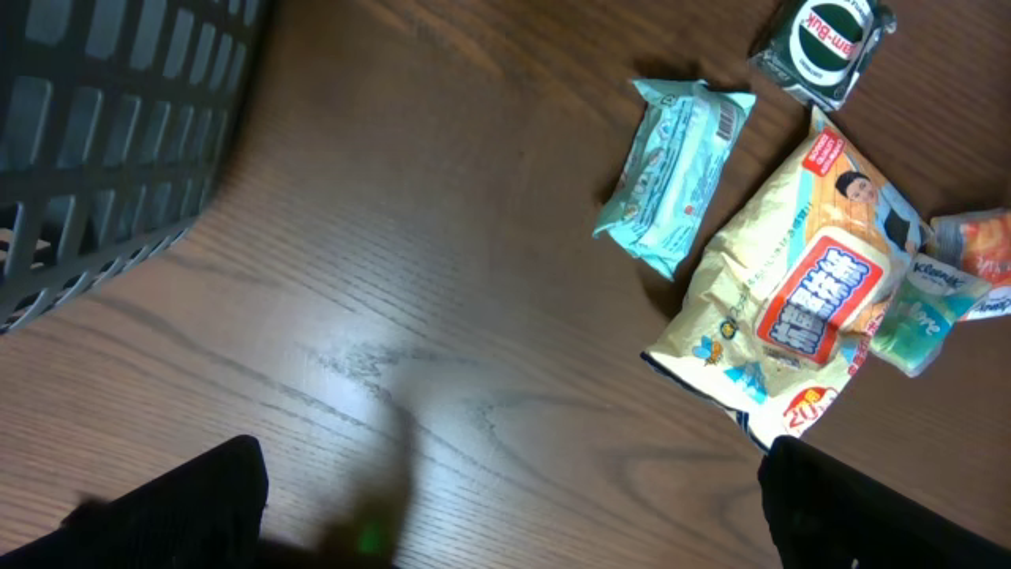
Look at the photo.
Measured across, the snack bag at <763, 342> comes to 11.2 centimeters.
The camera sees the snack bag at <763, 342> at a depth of 32.1 centimeters.
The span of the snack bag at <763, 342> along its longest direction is 17.5 centimeters.
